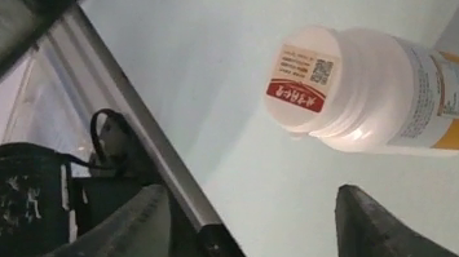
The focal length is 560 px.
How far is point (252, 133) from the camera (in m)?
0.38
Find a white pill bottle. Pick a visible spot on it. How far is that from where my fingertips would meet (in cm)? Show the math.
Where the fingertips would meet: pixel (253, 195), depth: about 14.9 cm
White pill bottle: pixel (374, 93), depth: about 19.8 cm
Ahead = object depth - fingertip depth = 19.8 - 14.9 = 4.9 cm
Right of the fingertips: about 4.3 cm
Down from the fingertips: about -3.1 cm
Straight-line distance = sqrt(ahead^2 + right^2 + down^2) = sqrt(4.9^2 + 4.3^2 + (-3.1)^2) = 7.2 cm
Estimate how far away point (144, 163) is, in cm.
45.1
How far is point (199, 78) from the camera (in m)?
0.42
